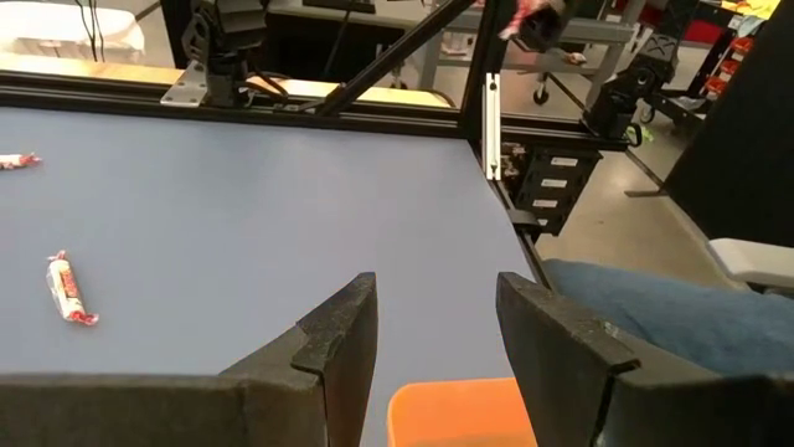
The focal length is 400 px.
For the TCP to aim directly at the orange bin at [455, 414], the required in-plane correction is 1.0 inches right and 5.6 inches down.
In the pointing direction, the distance still to close between the jaws and the orange bin at [455, 414] is 4.0 inches.
